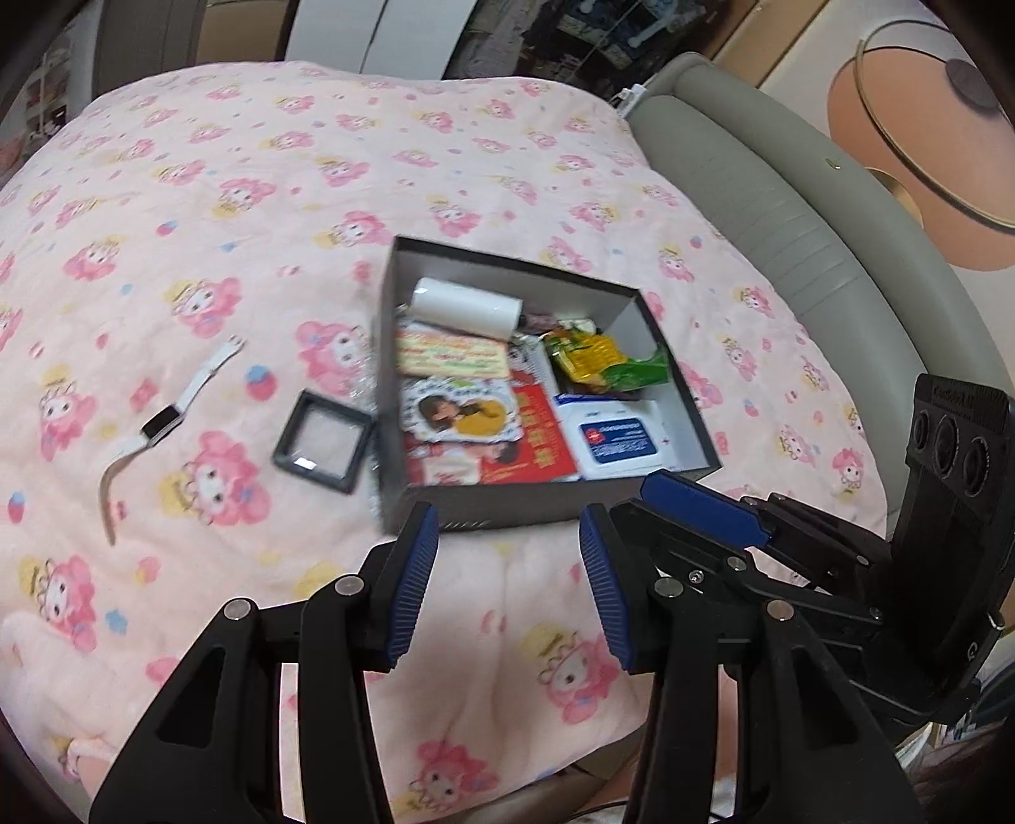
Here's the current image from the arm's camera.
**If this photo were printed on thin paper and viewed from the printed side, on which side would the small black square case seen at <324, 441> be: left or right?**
left

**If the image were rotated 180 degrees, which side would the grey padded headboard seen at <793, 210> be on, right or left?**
left

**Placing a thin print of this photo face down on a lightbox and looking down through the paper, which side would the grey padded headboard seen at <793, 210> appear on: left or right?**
left

